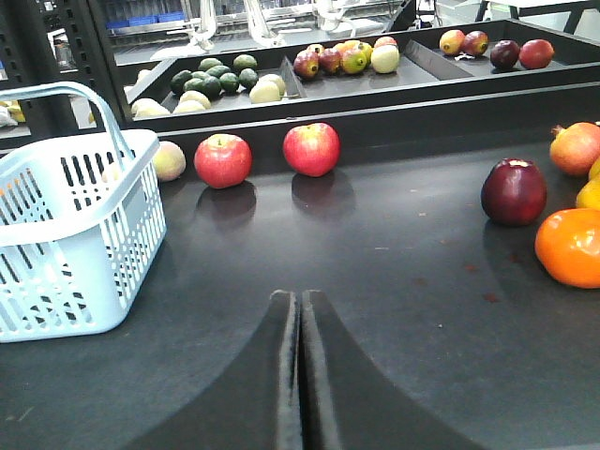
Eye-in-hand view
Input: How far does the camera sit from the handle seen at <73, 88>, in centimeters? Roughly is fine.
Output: 47 centimeters.
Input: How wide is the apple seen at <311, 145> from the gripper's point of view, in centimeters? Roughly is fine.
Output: 10 centimeters.
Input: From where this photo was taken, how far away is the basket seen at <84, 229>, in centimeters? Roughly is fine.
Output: 43 centimeters.
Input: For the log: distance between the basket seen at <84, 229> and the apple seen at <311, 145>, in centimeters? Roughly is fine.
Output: 43 centimeters.
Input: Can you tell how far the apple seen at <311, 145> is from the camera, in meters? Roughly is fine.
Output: 0.78 meters.
